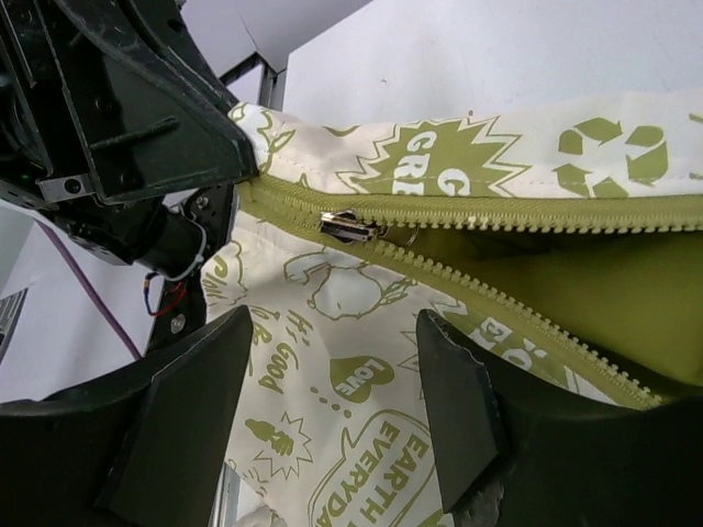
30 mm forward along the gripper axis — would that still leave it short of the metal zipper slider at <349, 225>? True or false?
false

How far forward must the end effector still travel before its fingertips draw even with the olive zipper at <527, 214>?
about 0.9 cm

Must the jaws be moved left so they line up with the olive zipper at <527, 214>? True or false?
false

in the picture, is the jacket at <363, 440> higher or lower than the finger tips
lower

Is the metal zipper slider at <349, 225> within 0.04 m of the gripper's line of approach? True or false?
true

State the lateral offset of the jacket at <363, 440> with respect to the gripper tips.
right 1.1 cm

